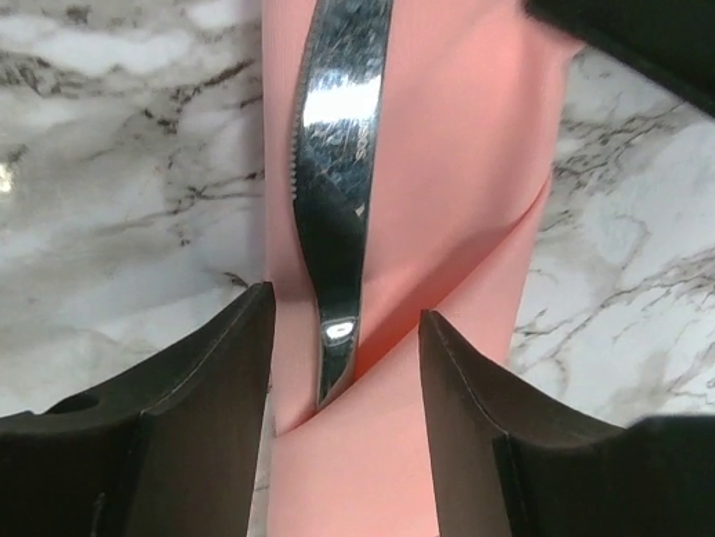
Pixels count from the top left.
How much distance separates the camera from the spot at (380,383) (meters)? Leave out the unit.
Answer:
0.176
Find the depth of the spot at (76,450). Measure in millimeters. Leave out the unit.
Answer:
52
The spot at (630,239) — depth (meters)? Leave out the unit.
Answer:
0.212
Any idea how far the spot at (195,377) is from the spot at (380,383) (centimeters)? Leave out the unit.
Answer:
9.0
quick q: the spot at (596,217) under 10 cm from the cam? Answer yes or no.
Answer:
No
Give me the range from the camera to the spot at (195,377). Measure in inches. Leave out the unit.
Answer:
3.7
